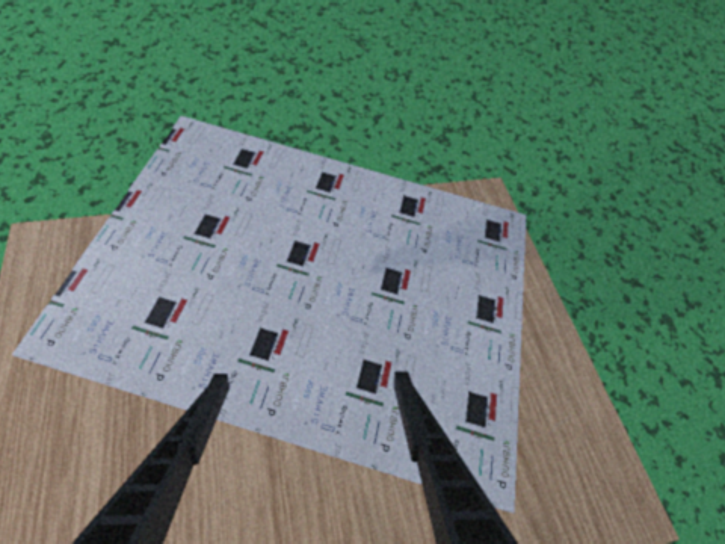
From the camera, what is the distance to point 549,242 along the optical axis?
0.295 m

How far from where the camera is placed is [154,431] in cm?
18.9

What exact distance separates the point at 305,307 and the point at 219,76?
239 millimetres

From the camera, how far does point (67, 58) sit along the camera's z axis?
301mm

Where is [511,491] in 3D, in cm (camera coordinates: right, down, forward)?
(8.2, 12.4, 20.9)

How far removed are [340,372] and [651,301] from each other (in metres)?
0.241

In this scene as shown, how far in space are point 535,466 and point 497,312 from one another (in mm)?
95

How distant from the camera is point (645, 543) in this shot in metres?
0.210

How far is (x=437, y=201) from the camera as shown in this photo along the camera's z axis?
0.966 ft

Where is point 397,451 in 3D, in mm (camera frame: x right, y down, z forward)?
(19, 102, 207)

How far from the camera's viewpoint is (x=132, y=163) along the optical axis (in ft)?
0.865

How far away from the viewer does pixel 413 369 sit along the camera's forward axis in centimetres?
23.0

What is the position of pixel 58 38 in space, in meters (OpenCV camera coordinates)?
(-0.280, -0.214, 0.310)

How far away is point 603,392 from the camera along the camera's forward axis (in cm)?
24.6

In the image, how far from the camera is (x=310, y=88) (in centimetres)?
33.2

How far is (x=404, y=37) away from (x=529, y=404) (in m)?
0.375

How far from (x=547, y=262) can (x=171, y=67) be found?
1.194 ft
